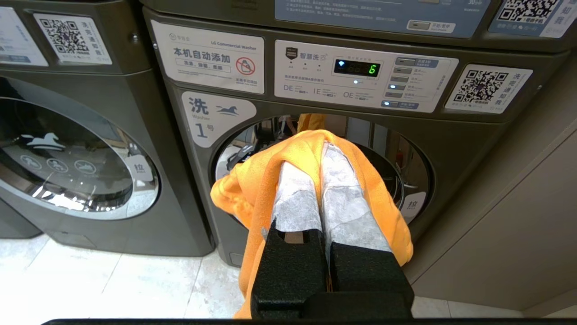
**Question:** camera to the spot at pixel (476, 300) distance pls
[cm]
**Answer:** About 114.2 centimetres.

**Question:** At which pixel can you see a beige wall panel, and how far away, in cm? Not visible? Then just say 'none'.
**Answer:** (518, 234), 77.6 centimetres

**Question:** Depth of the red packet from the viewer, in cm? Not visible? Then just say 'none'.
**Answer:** none

